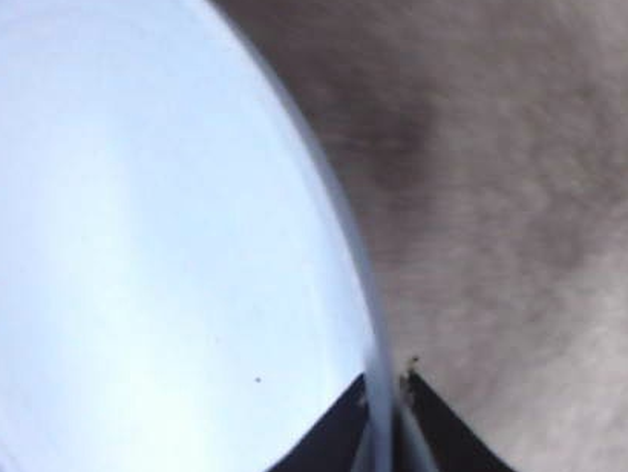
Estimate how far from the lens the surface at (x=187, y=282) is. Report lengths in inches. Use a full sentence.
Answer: From where the picture was taken, the surface at (x=187, y=282) is about 6.9 in away.
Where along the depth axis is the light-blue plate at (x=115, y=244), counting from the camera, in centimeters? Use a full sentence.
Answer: Looking through the camera, the light-blue plate at (x=115, y=244) is about 18.6 cm away.
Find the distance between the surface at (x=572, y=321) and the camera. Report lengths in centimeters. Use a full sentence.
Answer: In camera coordinates, the surface at (x=572, y=321) has a depth of 17.5 cm.
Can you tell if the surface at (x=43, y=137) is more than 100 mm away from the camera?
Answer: yes
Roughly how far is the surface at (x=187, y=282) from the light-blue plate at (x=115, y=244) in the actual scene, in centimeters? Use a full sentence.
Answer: The vector from the surface at (x=187, y=282) to the light-blue plate at (x=115, y=244) has a length of 2.5 cm.
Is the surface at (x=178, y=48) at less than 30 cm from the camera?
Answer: yes
